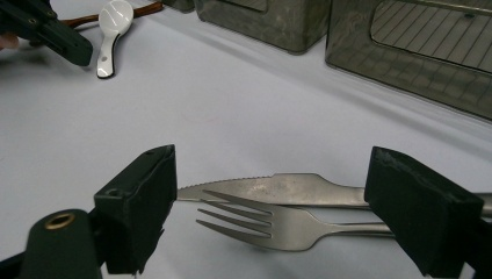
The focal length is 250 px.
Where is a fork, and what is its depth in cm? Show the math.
Location: (291, 229)
Opposite edges: (290, 250), (298, 210)
Apparent span = sqrt((298 - 290)^2 + (250 - 210)^2) = 41 px
Actual span ≈ 2.1 cm
Distance = focal length * actual span / apparent span = 250 * 2.1 / 41 = 12.8 cm
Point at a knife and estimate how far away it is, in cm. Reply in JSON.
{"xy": [286, 188], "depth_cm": 14.6}
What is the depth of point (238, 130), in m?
0.180
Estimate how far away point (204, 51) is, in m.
0.253
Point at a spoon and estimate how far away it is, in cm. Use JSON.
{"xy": [116, 13], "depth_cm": 30.1}
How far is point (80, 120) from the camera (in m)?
0.212
